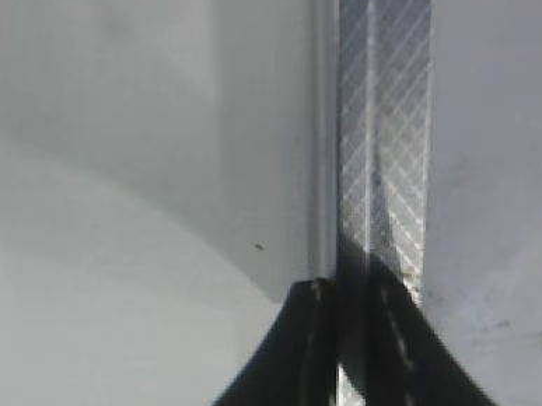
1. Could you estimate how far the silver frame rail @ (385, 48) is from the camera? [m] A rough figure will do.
0.11
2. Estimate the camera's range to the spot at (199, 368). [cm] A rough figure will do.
14
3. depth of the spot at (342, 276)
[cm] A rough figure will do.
12
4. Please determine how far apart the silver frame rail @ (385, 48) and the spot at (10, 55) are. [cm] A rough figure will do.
6
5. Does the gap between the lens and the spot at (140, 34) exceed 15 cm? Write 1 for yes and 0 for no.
0
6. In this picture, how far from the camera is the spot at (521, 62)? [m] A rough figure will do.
0.12
